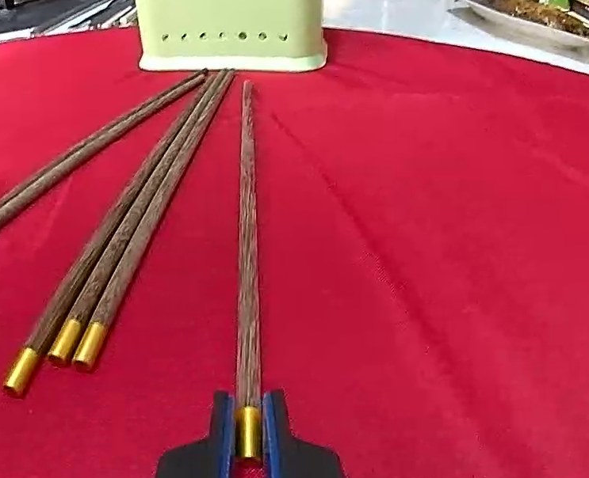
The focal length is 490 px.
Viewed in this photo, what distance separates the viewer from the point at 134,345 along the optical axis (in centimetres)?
15.1

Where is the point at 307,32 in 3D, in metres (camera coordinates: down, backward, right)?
(-0.148, -0.328, 0.012)

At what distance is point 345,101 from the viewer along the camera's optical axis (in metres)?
0.297

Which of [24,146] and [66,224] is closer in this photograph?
[66,224]

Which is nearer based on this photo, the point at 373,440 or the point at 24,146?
the point at 373,440

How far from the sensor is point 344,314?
0.540 ft

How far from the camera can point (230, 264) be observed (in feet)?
0.596

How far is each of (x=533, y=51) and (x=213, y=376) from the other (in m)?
0.490

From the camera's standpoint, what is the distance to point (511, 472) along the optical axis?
0.120 m

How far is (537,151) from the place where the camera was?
26.4cm

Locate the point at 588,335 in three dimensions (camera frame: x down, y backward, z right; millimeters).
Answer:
(33, -159, 113)

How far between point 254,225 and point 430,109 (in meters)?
0.160

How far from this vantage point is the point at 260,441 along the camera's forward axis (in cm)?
12.5

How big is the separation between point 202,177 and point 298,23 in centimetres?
16.2

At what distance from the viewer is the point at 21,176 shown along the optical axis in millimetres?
233

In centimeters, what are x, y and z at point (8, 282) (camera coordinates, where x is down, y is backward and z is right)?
(1.6, -17.1, -11.4)

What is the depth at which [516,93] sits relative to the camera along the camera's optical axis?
333 mm

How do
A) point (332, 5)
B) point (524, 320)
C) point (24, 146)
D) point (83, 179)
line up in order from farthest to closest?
1. point (332, 5)
2. point (24, 146)
3. point (83, 179)
4. point (524, 320)

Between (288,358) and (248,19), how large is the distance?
10.18 inches

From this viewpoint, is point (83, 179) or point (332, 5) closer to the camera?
point (83, 179)

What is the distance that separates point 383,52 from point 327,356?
301 mm

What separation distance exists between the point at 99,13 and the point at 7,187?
40.5cm

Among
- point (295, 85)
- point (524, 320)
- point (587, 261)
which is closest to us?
point (524, 320)
